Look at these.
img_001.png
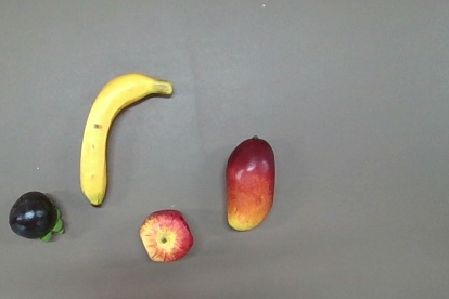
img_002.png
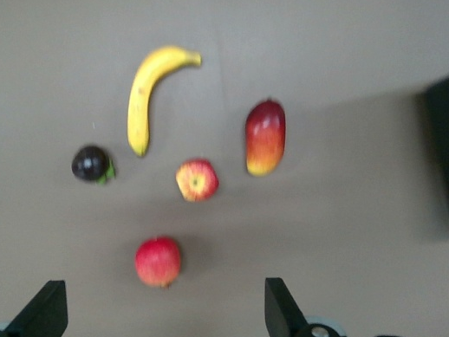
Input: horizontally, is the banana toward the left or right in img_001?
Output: left
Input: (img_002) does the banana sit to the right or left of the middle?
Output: left
